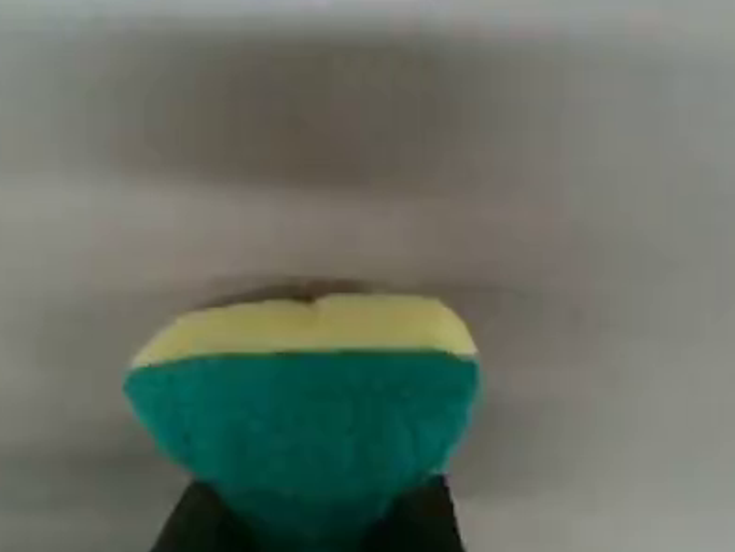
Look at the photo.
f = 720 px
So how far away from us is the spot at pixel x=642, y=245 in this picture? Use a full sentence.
Relative to the camera, the spot at pixel x=642, y=245 sits at a depth of 167 millimetres.
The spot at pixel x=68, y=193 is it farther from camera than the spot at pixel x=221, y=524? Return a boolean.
True
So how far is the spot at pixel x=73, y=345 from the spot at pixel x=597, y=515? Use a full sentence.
Going straight from the spot at pixel x=73, y=345 to the spot at pixel x=597, y=515 covers 141 millimetres.
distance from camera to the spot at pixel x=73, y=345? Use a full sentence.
Seen from the camera, the spot at pixel x=73, y=345 lies at a depth of 164 millimetres.
